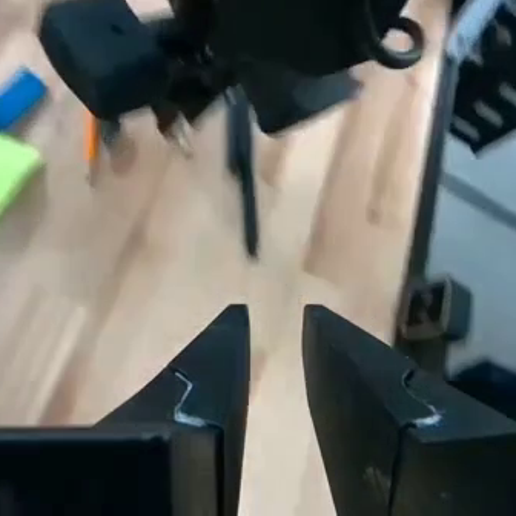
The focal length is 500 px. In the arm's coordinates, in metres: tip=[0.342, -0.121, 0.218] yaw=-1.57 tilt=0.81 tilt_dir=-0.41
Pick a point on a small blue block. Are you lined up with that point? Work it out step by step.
Small blue block: at (13, 99)
Spot straight below the gripper: (114, 400)
Offset right in the image ~ -0.088 m
Offset up in the image ~ 0.193 m
Image right, in the arm's axes = (cos(yaw), sin(yaw)) = (cos(-1.57), sin(-1.57)) = (0.001, -1.000)
Image up, in the arm's axes = (-sin(yaw), cos(yaw)) = (1.000, 0.001)
Move = offset right * image right + offset up * image up = -0.088 * (0.001, -1.000) + 0.193 * (1.000, 0.001) = (0.193, 0.088) m
Goal = tip + move = (0.342, -0.121) + (0.193, 0.088) = (0.535, -0.033) m
Length of the move = sqrt(0.193**2 + 0.088**2) = 0.212 m
Lined up (within 0.02 m)? 0.212 >= 0.02, so no
